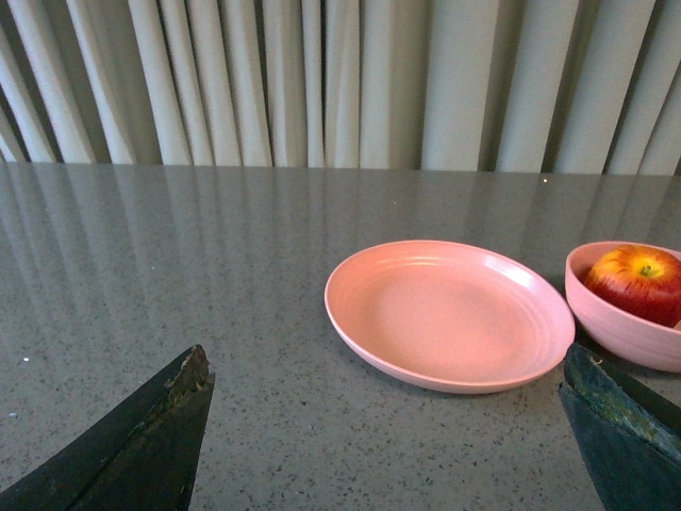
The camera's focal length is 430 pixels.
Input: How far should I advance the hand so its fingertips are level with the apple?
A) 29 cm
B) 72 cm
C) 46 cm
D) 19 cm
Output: D
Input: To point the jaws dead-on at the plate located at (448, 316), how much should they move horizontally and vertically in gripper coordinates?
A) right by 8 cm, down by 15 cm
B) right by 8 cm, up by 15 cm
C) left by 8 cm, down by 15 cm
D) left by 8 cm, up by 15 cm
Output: A
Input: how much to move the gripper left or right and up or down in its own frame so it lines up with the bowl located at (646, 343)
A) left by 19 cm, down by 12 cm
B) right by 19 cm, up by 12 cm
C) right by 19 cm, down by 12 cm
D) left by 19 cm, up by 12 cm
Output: C
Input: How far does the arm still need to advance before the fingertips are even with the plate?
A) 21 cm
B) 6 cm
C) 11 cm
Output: A
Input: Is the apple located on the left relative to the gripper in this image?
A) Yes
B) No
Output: B
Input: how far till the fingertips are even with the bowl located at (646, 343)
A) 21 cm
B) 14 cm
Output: B
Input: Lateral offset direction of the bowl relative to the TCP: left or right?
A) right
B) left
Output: A
